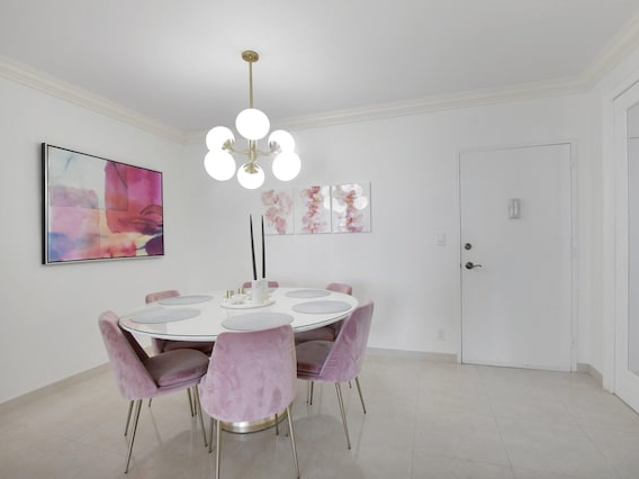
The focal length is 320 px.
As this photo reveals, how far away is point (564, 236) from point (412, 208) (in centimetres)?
128

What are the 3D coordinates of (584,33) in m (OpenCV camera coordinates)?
(1.71, -1.33, 2.00)

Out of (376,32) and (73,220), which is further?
(73,220)

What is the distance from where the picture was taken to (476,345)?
2870 millimetres

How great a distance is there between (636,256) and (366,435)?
207cm

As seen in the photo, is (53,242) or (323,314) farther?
(53,242)

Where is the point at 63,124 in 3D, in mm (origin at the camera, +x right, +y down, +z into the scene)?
(-2074, -938, 2725)

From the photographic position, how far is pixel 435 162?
2988mm

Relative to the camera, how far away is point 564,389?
234 centimetres

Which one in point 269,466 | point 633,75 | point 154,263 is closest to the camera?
point 269,466

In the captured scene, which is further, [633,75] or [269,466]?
[633,75]

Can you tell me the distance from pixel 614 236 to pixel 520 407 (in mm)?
1373

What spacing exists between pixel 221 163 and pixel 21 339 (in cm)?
197

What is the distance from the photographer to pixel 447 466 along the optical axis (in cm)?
159

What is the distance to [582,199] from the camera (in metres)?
2.59

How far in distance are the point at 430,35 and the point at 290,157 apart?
3.89ft

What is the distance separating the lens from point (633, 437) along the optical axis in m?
1.73

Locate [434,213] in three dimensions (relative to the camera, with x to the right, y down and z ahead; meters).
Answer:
(1.09, -0.25, 2.99)

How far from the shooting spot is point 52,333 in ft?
8.56

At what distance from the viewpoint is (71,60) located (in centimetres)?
235

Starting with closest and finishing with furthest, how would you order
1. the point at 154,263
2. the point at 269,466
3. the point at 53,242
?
the point at 269,466
the point at 53,242
the point at 154,263

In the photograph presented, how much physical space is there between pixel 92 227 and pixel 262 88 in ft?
6.22

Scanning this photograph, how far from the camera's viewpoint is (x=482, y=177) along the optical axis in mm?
2839
